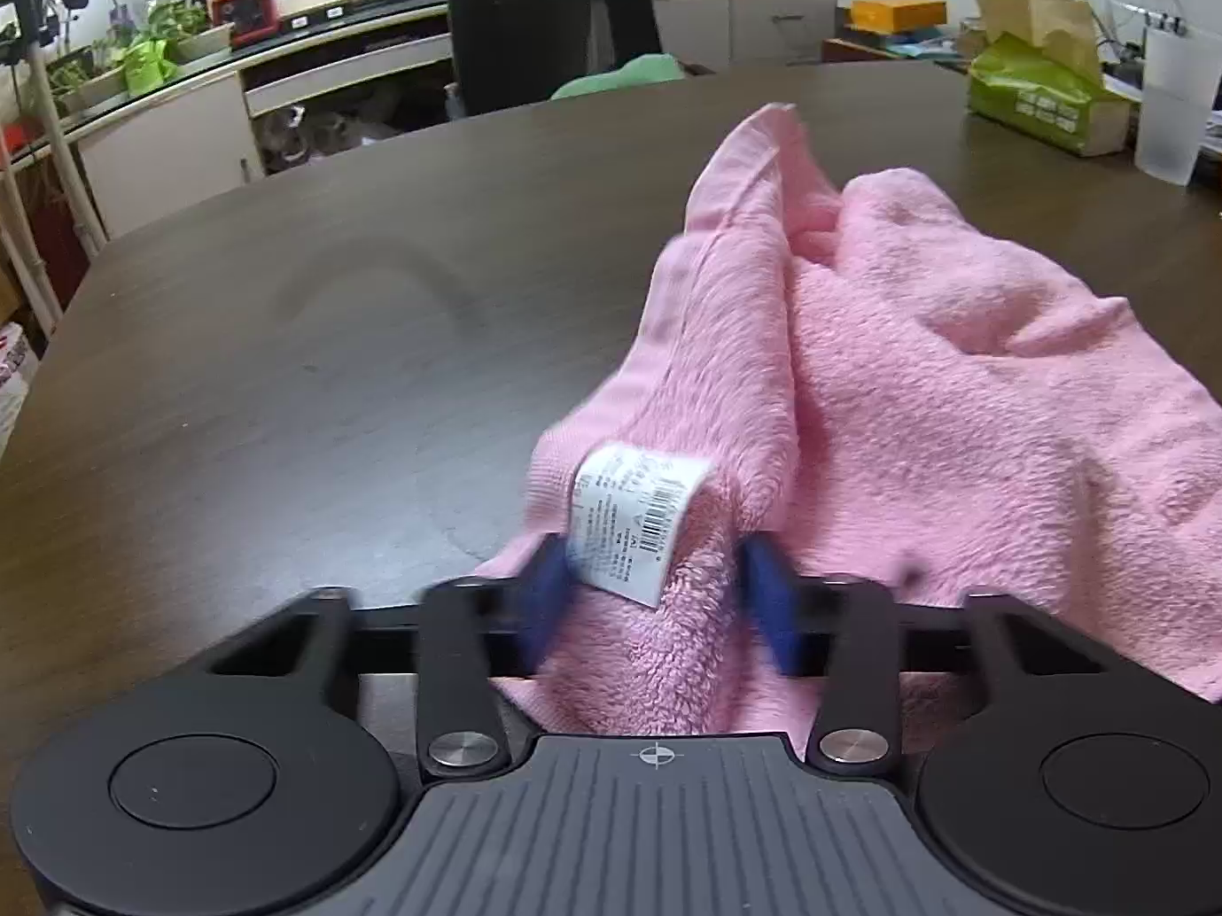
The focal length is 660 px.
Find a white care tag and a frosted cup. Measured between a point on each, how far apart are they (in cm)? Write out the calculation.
White care tag: pixel (635, 520), depth ≈ 14.7 cm
Frosted cup: pixel (1178, 107), depth ≈ 41.0 cm
Gap in the image plane ≈ 54.5 cm
Depth gap = 41.0 - 14.7 = 26.3 cm
Total distance = sqrt(gap in the image plane^2 + depth gap^2) = sqrt(54.5^2 + 26.3^2) = 60.5 cm
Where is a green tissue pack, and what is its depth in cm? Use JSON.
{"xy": [1044, 98], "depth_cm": 47.7}
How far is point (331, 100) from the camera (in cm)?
133.3
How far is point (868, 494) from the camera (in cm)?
16.7
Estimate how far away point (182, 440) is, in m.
0.217
